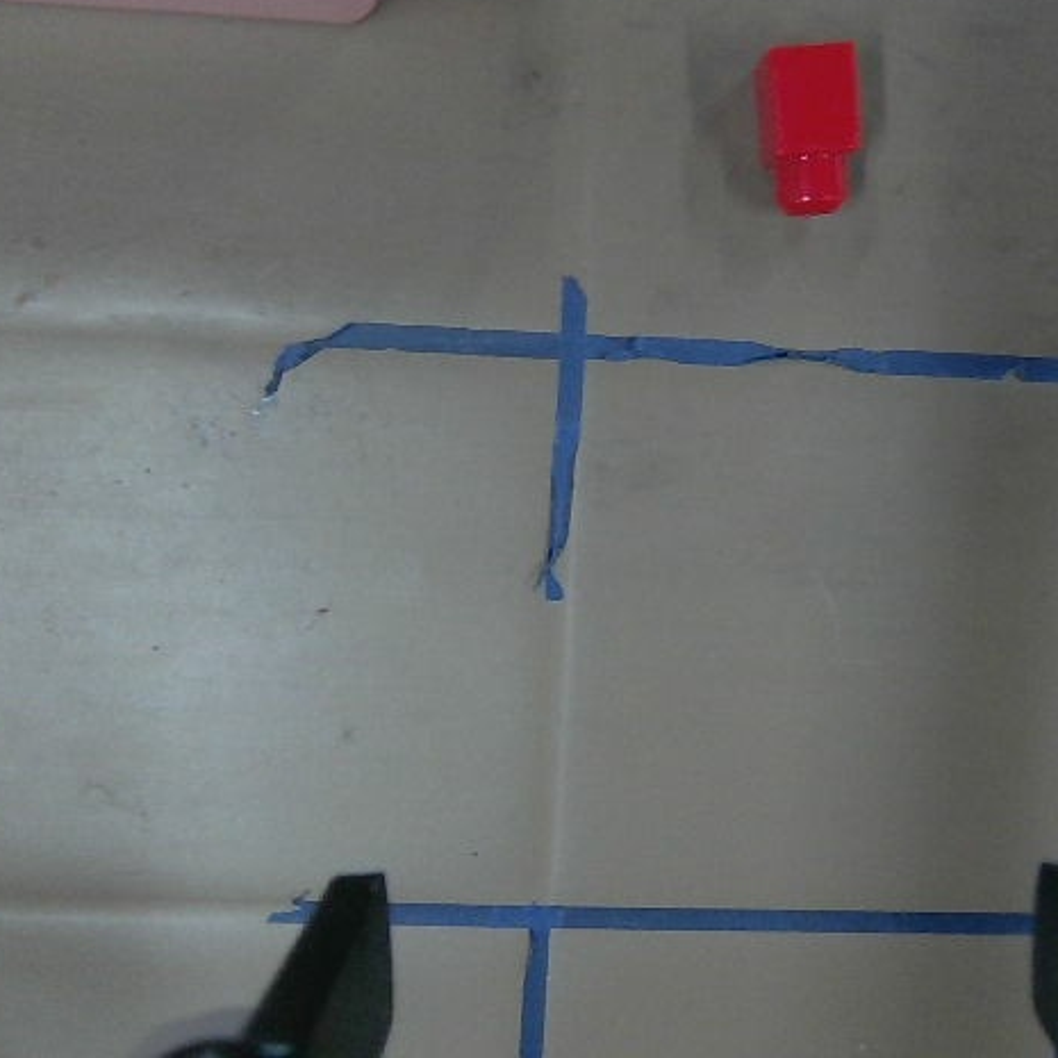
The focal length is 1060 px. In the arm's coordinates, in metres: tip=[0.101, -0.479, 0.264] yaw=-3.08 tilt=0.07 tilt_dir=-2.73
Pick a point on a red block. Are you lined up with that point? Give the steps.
Red block: pixel (808, 92)
Spot straight below the gripper: (618, 595)
Error right in the picture ~ 0.069 m
Error up in the picture ~ 0.186 m
Picture right, in the arm's axes = (cos(yaw), sin(yaw)) = (cos(-3.08), sin(-3.08)) = (-0.998, -0.062)
Picture up, in the arm's axes = (-sin(yaw), cos(yaw)) = (0.062, -0.998)
Move = error right * picture right + error up * picture up = 0.069 * (-0.998, -0.062) + 0.186 * (0.062, -0.998) = (-0.057, -0.190) m
Goal = tip + move = (0.101, -0.479) + (-0.057, -0.190) = (0.044, -0.669) m
Distance to move = sqrt((-0.057)**2 + (-0.190)**2) = 0.198 m
Lined up (within 0.02 m)? 0.198 >= 0.02, so no
